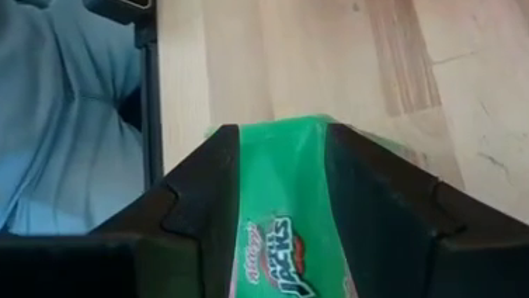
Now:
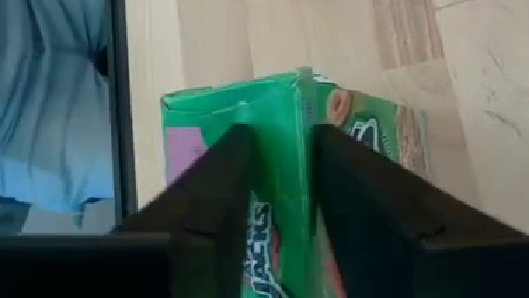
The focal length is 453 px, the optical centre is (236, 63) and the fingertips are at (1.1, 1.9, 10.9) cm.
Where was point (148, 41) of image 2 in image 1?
[178, 91]
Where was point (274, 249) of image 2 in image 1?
[298, 256]
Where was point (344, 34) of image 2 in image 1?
[354, 85]
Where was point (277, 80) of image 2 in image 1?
[296, 121]
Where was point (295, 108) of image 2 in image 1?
[316, 144]
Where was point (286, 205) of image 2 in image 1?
[308, 220]
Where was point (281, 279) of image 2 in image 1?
[306, 279]
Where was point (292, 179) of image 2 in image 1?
[313, 198]
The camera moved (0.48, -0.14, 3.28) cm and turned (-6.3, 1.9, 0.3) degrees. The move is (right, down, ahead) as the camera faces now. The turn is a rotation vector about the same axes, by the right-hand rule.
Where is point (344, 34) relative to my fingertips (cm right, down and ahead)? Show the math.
Match in image 1: (354, 85)
Lens distortion: small
With the camera's turn undone = (354, 85) rotated by (6.3, -1.9, -0.3) degrees = (338, 35)
Disparity in x = 338 − 344 = -6 px, too small to triangulate
Depth ≈ 21.4 cm
Right of the camera = (x − centre x) × depth ÷ focal length = (344 − 236) × 21.4 ÷ 453 = 5.1 cm
Down from the camera = (y − centre y) × depth ÷ focal length = (34 − 63) × 21.4 ÷ 453 = -1.4 cm
Offset = (right, down, depth) − fingertips = (5.1, -1.4, 21.4) − (1.1, 1.9, 10.9) = (4.0, -3.3, 10.5) cm
Is that point where the fingertips would close? no
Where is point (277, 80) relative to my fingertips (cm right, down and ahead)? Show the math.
Match in image 1: (296, 121)
Lens distortion: small, but the shift is too small to rely on once the turn is undone
Depth ≈ 9.6 cm
Right of the camera = (x − centre x) × depth ÷ focal length = (277 − 236) × 9.6 ÷ 453 = 0.9 cm
Down from the camera = (y − centre y) × depth ÷ focal length = (80 − 63) × 9.6 ÷ 453 = 0.4 cm
Offset = (right, down, depth) − fingertips = (0.9, 0.4, 9.6) − (1.1, 1.9, 10.9) = (-0.2, -1.5, -1.3) cm
Is that point where the fingertips would close? no
